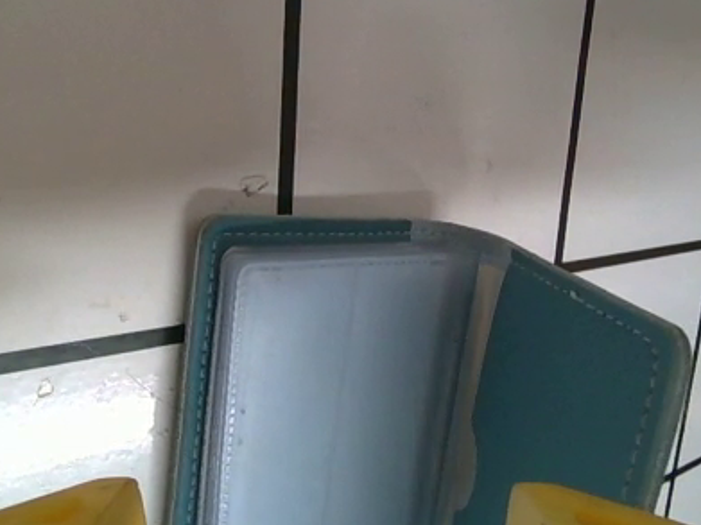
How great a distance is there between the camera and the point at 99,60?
0.122 m

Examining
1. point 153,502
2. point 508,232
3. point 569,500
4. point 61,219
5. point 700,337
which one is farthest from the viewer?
point 700,337

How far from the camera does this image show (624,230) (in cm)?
23.9

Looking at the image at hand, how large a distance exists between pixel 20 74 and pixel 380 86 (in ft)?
0.257

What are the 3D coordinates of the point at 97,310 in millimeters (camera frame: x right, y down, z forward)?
(-48, 9, 132)

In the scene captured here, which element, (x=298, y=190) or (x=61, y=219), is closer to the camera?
(x=61, y=219)

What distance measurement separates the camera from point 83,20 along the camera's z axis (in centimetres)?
11.9

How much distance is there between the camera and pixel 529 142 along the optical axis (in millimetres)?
199

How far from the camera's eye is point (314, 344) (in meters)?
0.151

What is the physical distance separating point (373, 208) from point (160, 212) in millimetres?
54

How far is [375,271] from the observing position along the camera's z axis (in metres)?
0.155

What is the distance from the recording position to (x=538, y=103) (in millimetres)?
197

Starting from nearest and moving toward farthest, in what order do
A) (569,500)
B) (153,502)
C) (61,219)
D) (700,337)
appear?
(569,500)
(61,219)
(153,502)
(700,337)

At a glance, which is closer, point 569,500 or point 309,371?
point 569,500

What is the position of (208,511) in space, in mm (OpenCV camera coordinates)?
(-30, 52, 146)

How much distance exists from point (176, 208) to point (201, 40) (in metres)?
0.033

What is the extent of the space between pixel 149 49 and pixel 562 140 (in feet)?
0.413

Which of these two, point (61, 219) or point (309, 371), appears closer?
point (61, 219)

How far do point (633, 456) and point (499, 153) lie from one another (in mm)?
90

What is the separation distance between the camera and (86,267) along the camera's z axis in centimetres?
12.9

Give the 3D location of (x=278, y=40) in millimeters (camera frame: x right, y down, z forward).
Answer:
(-15, -45, 143)

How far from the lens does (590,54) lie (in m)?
0.207

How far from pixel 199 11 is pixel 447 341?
3.67 inches
